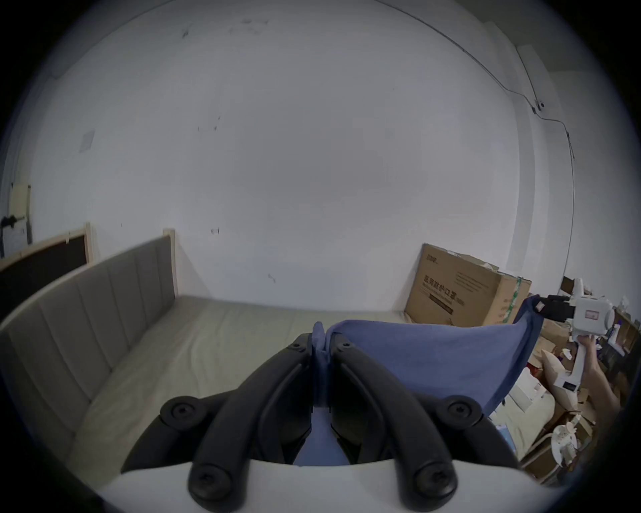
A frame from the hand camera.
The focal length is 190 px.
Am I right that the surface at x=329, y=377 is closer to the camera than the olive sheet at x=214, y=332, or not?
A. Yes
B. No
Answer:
A
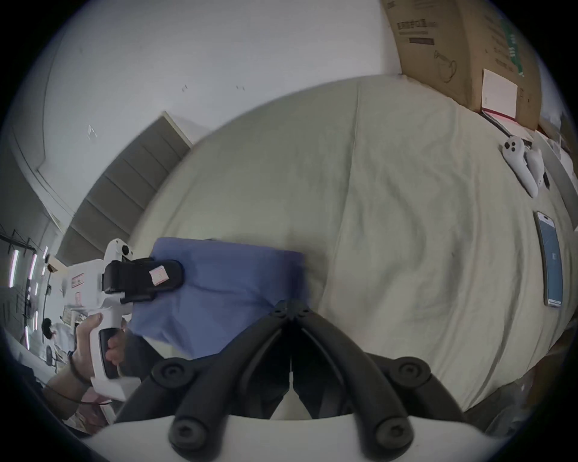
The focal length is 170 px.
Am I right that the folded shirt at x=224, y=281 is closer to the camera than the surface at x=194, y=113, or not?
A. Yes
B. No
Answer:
A
